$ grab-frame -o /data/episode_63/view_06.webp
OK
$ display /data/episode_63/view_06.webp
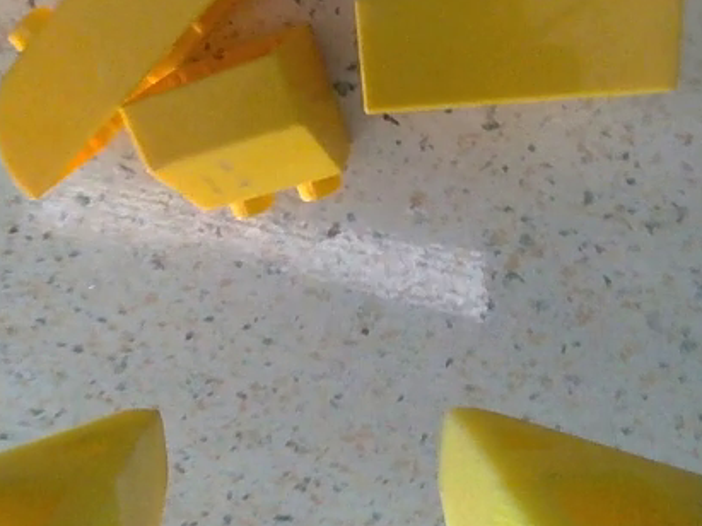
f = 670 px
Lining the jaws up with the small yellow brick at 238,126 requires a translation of 1.1 cm to the left and 3.1 cm up.
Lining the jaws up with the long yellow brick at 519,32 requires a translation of 3.3 cm to the right and 4.9 cm up.
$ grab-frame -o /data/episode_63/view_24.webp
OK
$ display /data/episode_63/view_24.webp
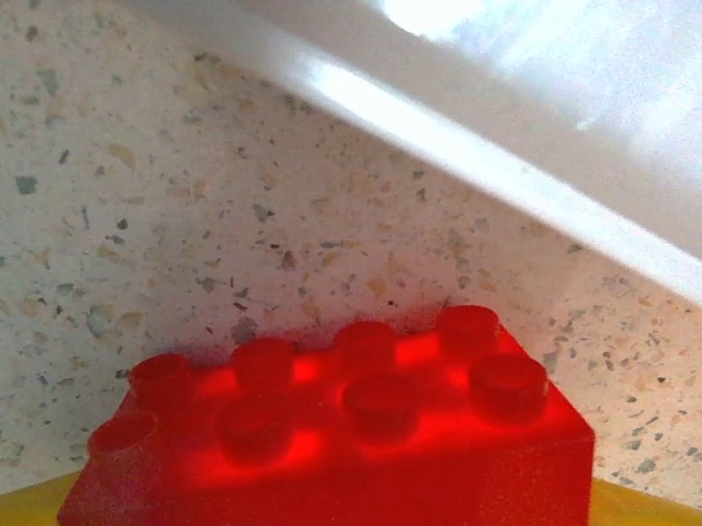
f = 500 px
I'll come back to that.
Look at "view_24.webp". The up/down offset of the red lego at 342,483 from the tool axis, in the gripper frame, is 3.0 cm up.
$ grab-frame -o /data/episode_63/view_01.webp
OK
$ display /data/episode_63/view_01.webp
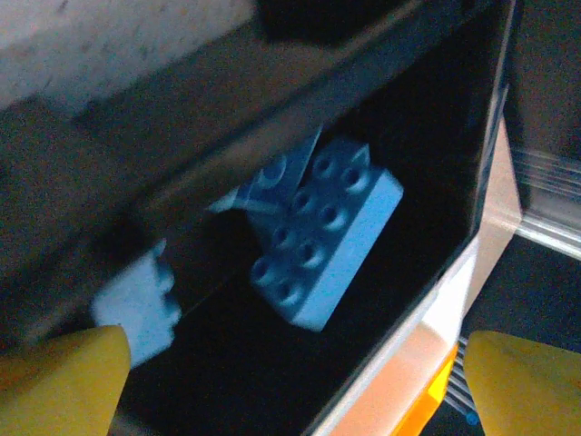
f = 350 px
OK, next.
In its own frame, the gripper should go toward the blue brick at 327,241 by 1.1 cm to the right and 0.6 cm up.
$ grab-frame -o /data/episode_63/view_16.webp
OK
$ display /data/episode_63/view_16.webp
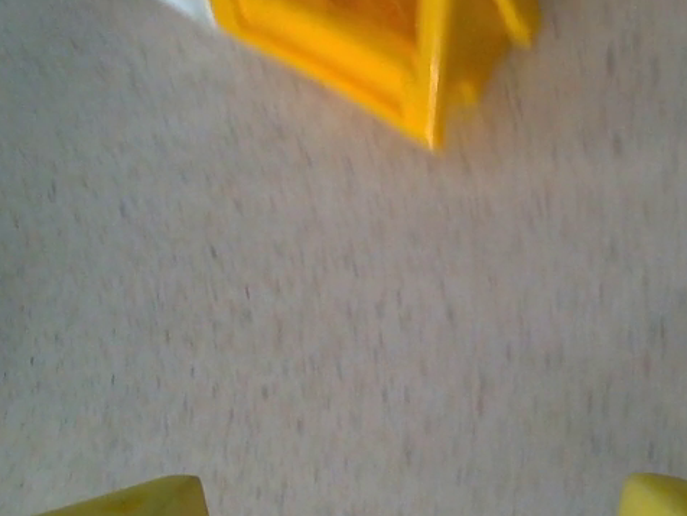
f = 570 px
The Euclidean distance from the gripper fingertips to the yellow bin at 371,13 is 18.4 cm.
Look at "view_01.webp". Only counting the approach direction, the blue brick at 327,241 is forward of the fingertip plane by 4.4 cm.
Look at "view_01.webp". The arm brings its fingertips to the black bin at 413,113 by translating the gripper 4.5 cm to the right, 4.7 cm up and 7.3 cm forward.
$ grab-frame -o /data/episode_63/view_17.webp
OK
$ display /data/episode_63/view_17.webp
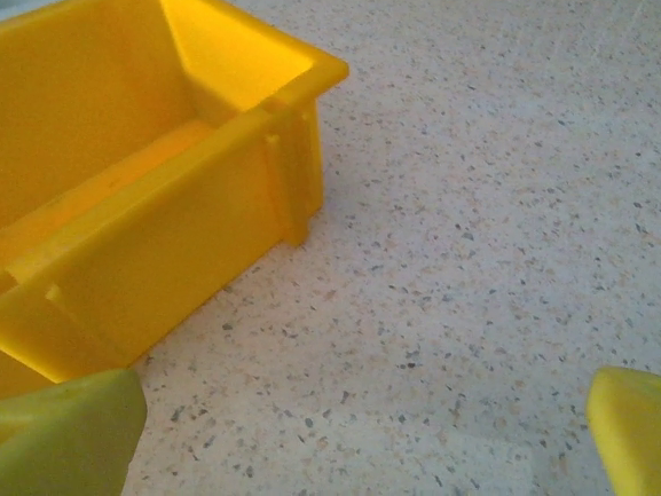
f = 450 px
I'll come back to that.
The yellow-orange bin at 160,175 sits 12.7 cm from the camera.
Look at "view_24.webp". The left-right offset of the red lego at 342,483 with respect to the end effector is 0.1 cm to the right.
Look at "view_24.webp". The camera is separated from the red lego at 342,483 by 5.5 cm.
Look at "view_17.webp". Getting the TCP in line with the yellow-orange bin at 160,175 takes 5.7 cm to the left and 2.9 cm up.
